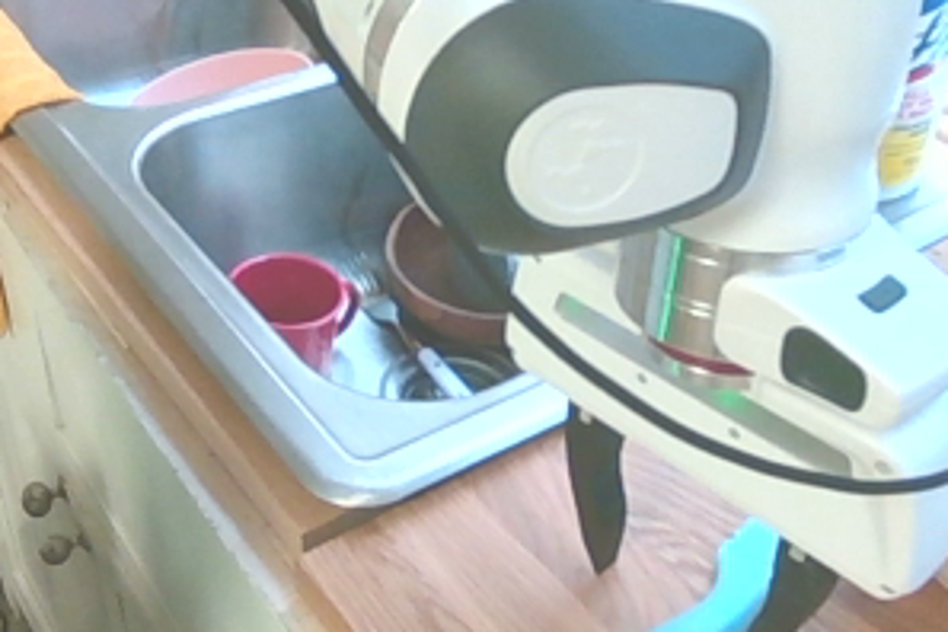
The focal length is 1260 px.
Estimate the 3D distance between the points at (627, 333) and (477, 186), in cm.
16.5
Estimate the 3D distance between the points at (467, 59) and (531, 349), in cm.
22.5
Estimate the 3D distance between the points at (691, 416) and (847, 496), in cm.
6.8
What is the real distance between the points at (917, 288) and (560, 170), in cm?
15.2
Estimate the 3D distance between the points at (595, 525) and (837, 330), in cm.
19.7
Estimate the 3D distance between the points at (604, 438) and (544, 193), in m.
0.21
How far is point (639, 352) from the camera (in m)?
0.50
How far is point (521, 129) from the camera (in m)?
0.35
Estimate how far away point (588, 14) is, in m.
0.35
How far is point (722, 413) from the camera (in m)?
0.47
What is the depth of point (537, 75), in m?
0.34
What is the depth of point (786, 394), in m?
0.43
